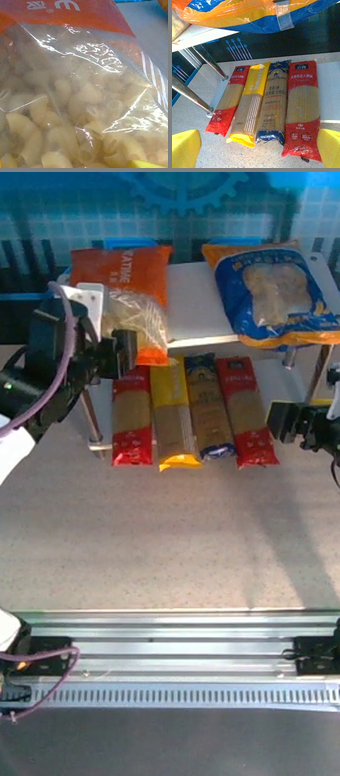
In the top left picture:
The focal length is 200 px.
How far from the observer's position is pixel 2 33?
4.67 inches

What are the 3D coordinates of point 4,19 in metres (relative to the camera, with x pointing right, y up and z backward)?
(-0.049, 0.040, -0.122)

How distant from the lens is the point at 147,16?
0.889 ft

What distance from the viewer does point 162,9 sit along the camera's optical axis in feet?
0.873

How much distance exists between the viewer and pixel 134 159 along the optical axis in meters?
0.088

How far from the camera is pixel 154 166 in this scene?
82 millimetres

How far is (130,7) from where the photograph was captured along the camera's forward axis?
28.2cm

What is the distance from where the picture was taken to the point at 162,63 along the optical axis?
0.689 feet

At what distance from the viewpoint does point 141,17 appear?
26.8 cm

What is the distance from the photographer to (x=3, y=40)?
0.386ft
